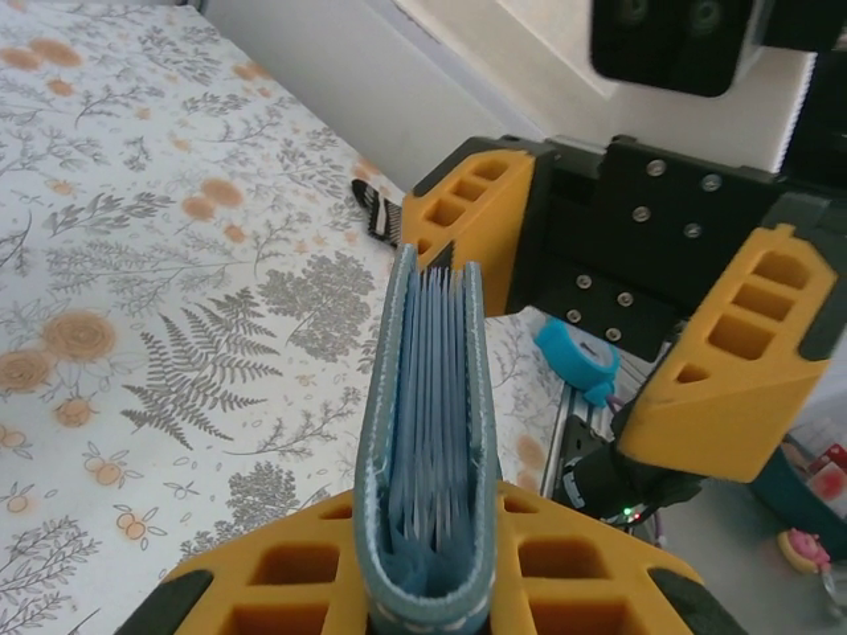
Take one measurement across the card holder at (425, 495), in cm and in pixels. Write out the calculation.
Physical span ≈ 1.6 cm
Opposite edges: (360, 439), (495, 441)
Span in pixels = √((495 - 360)² + (441 - 439)²) = 135 px
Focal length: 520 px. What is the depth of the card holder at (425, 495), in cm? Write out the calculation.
Depth = focal length · physical span / span in pixels = 520 · 1.6 / 135 = 6.2 cm
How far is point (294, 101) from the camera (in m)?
0.705
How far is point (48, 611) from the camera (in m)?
0.250
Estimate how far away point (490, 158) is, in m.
0.160
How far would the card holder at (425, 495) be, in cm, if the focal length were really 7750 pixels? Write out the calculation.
Depth = focal length · physical span / span in pixels = 7750 · 1.6 / 135 = 91.9 cm
